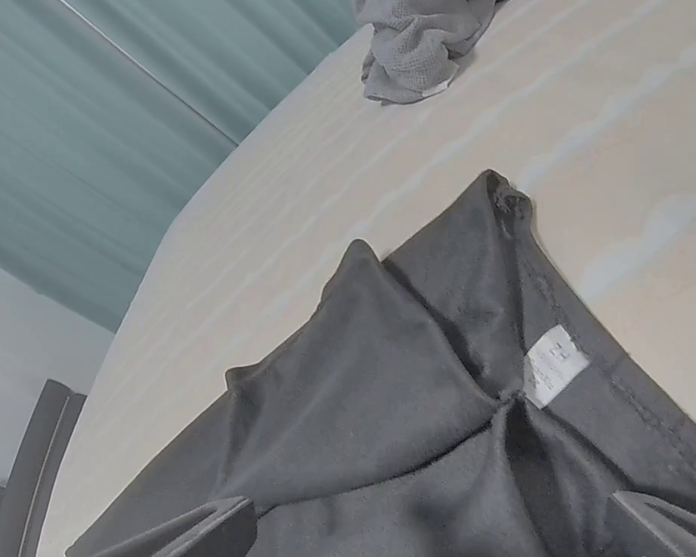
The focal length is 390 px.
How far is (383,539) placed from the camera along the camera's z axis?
113 mm

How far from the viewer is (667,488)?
0.226 ft

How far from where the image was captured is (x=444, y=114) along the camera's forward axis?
28.4 cm

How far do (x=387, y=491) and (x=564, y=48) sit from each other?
0.28 meters

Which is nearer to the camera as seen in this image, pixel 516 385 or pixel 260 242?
pixel 516 385

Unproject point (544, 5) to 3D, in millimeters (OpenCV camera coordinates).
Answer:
(165, -252, 286)

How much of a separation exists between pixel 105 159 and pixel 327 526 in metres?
2.03

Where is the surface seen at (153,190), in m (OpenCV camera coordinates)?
(-0.938, -0.425, 1.813)

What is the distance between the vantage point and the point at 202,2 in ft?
4.21

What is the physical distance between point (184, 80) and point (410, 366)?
1714mm

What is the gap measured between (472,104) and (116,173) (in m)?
1.94

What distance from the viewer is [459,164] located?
228 mm

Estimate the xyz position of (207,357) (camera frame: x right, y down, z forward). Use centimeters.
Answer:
(-13.3, 7.1, 36.1)

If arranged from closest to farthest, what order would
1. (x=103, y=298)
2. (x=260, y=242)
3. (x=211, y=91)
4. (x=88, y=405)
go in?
(x=260, y=242) < (x=88, y=405) < (x=211, y=91) < (x=103, y=298)

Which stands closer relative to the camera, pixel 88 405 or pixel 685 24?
pixel 685 24

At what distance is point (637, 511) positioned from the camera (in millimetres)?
61

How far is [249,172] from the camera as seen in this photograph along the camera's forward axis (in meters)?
0.79

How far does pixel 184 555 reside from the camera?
0.210 feet

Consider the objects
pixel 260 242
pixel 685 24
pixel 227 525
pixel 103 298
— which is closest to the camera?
pixel 227 525

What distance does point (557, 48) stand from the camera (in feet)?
0.75

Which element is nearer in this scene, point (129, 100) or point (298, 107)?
point (298, 107)

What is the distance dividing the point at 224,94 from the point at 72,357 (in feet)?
6.02

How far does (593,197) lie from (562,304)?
5.2 cm
